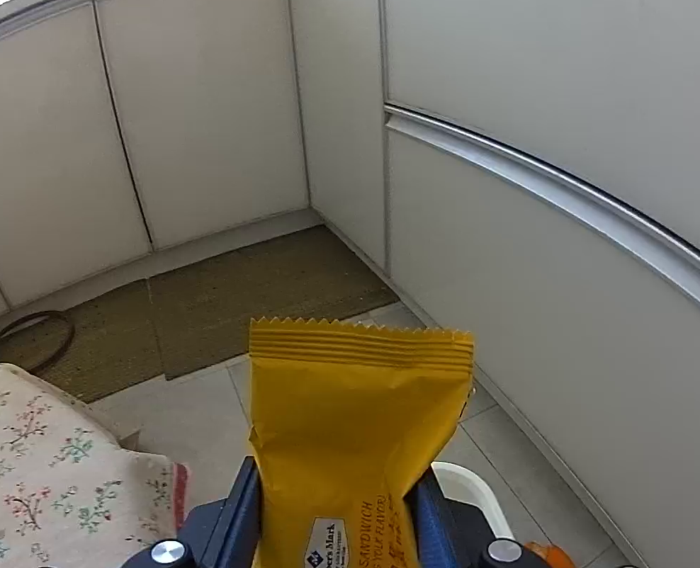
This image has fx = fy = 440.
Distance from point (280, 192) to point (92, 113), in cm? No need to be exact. Just about 49cm.
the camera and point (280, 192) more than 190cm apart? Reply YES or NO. NO
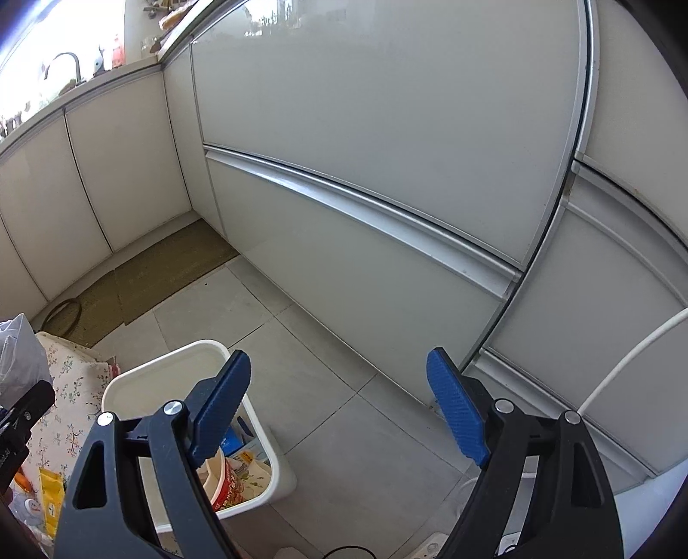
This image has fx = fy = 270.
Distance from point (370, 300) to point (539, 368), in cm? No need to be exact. Just about 25cm.
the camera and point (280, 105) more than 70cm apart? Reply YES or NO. NO
